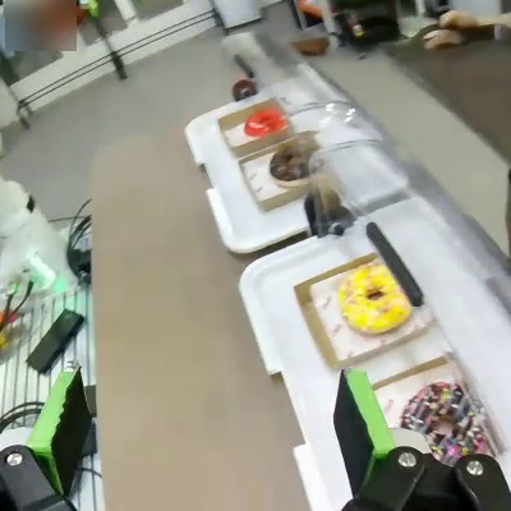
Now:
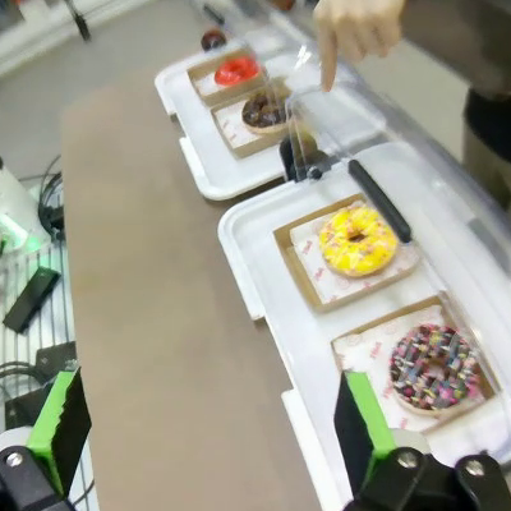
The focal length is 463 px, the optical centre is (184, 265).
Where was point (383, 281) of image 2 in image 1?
[399, 339]
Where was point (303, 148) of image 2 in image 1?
[326, 204]
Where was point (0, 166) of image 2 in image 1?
[31, 208]
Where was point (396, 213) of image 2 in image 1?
[408, 276]
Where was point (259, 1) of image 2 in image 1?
[290, 52]
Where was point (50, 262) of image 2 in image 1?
[76, 305]
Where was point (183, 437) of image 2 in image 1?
[195, 485]
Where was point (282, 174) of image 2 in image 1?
[306, 229]
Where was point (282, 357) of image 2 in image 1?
[296, 411]
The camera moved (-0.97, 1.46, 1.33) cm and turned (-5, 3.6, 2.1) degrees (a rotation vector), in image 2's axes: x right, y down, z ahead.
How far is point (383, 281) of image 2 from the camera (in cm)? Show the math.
In image 1: (399, 339)
Lens distortion: too large to triangulate
Depth ≈ 50.0 cm
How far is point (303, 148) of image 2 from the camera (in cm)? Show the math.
In image 1: (326, 204)
Lens distortion: too large to triangulate
Depth ≈ 58.2 cm
